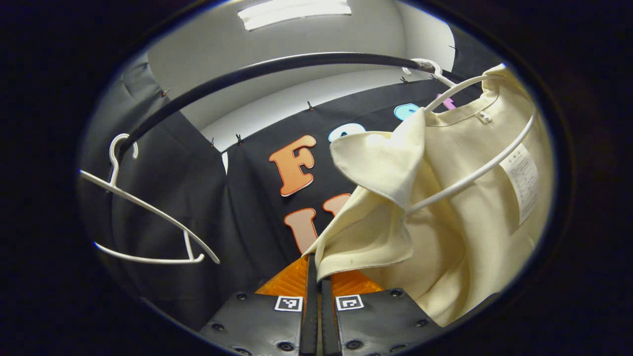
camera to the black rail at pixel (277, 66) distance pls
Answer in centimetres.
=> ~12.4 centimetres.
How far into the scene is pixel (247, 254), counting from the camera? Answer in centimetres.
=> ~64.0 centimetres.
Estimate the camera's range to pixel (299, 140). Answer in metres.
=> ~0.847 metres.
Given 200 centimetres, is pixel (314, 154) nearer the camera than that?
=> Yes.
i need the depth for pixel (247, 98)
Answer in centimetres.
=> ~144.1 centimetres.
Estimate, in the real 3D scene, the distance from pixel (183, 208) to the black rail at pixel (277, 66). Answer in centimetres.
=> ~67.7 centimetres.
